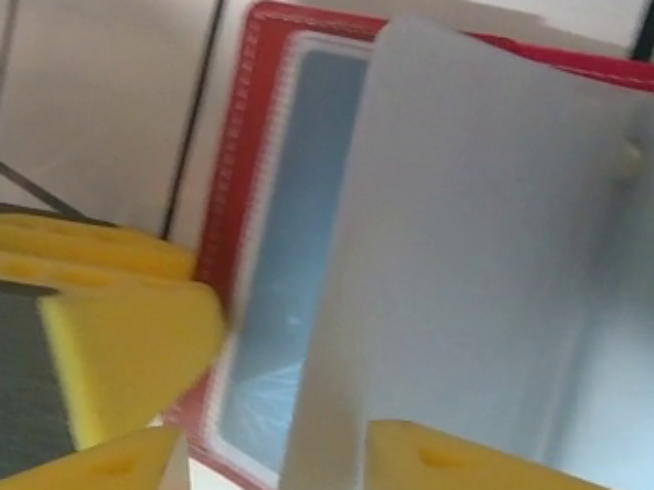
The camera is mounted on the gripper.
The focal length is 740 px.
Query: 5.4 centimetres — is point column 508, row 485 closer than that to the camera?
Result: No.
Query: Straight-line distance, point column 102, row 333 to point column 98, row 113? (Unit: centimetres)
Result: Roughly 9.8 centimetres in a straight line.
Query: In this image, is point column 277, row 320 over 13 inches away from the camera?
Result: No.
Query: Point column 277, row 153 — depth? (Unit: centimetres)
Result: 15.1 centimetres from the camera.
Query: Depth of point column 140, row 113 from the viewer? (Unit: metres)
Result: 0.200 metres from the camera.
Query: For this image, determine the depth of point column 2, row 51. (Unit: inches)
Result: I'd estimate 9.6 inches.
